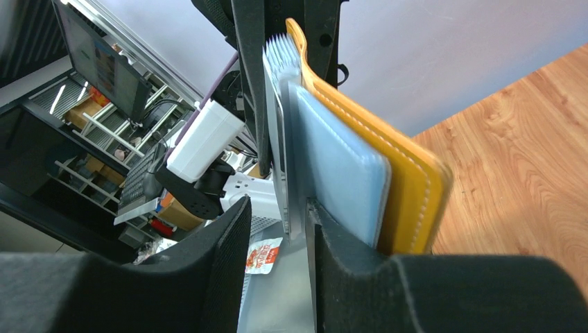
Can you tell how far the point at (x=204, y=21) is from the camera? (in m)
0.614
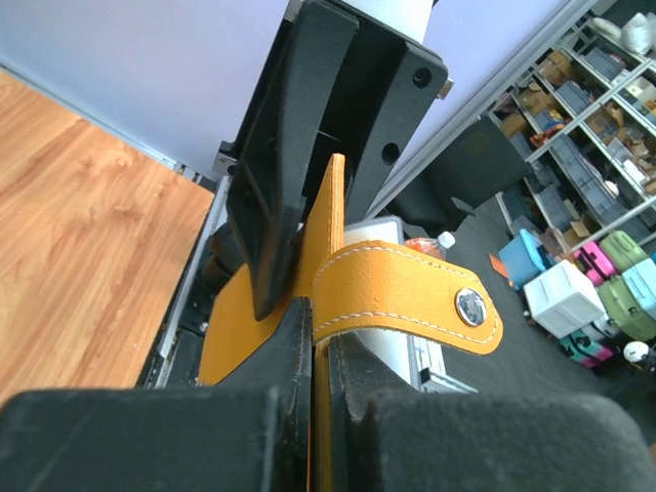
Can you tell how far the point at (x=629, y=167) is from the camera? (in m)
4.251
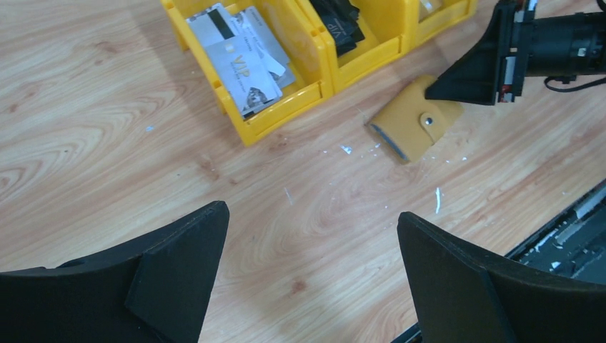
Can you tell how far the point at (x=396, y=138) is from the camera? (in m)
0.378
